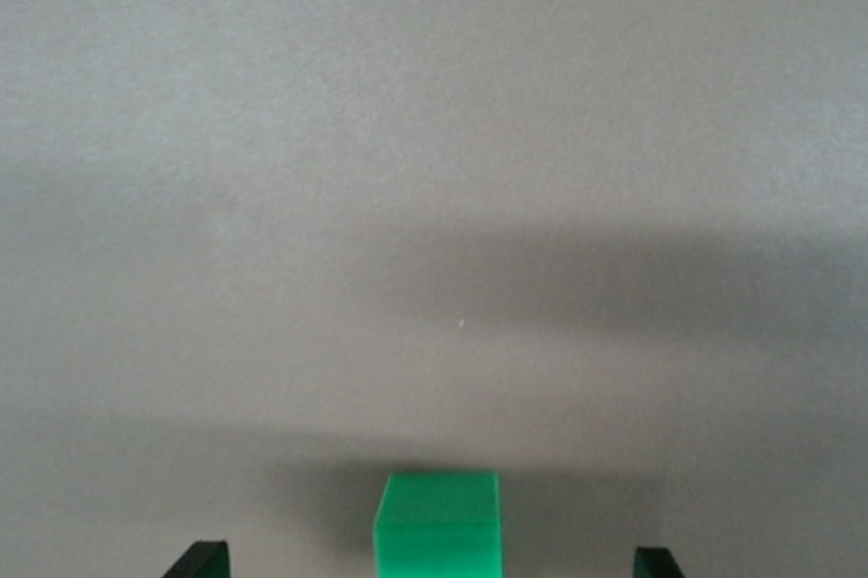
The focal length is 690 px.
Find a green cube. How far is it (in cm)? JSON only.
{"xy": [437, 534], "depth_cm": 17.2}
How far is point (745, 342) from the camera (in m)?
0.197
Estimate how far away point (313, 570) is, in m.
0.215
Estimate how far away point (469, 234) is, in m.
0.194
